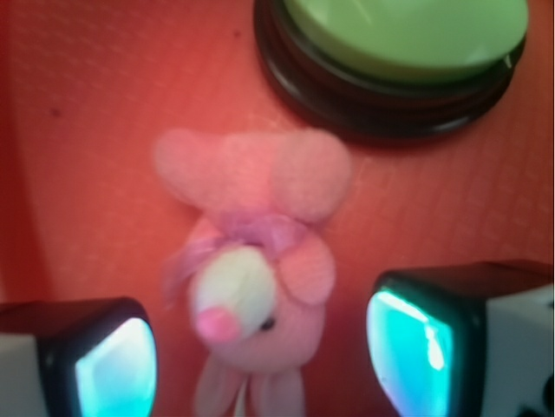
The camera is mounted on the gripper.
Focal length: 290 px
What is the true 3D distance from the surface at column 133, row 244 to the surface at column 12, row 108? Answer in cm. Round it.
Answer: 9cm
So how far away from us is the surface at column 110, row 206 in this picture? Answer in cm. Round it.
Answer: 11cm
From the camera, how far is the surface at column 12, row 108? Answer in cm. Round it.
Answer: 11cm
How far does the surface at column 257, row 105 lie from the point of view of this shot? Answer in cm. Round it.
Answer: 11cm
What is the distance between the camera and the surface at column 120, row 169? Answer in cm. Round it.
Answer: 11cm
